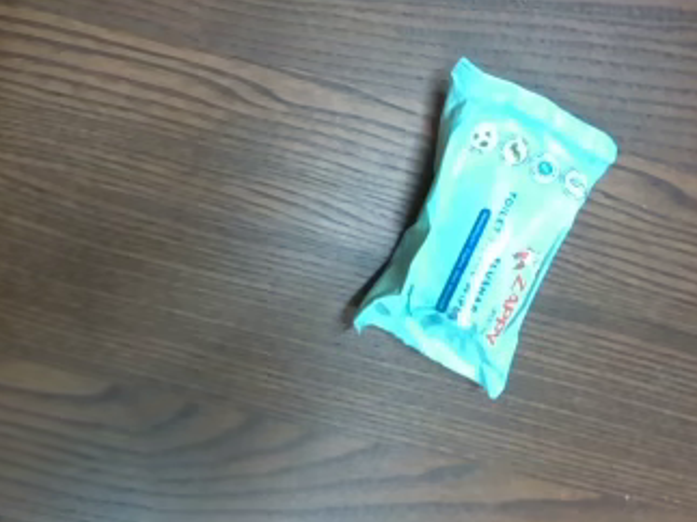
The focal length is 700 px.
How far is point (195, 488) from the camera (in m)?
0.356
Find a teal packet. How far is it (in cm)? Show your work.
Position in the image: (523, 158)
Edge pixels: (418, 351), (542, 97)
Apparent size = √((542 - 418)² + (351 - 97)²) = 283 px
Actual size ≈ 12.4 cm
Distance from the camera = focal length · actual size / apparent size = 700 · 12.4 / 283 = 30.7 cm
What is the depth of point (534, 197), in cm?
30.3
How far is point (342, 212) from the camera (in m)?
0.335
